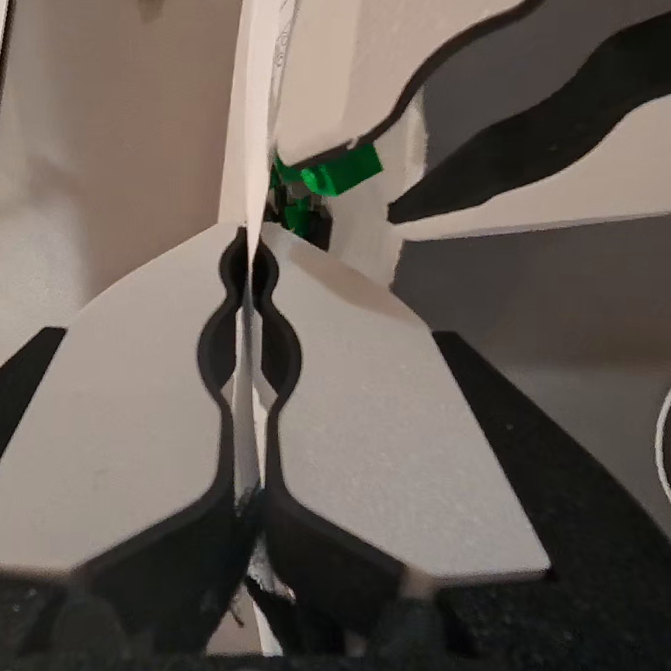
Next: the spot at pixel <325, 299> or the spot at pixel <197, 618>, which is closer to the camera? the spot at pixel <325, 299>
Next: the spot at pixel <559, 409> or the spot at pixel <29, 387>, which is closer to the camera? the spot at pixel <29, 387>
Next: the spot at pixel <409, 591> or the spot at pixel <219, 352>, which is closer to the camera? the spot at pixel <409, 591>
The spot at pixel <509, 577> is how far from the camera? 7.0 centimetres
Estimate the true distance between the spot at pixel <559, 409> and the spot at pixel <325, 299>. 18.4 centimetres
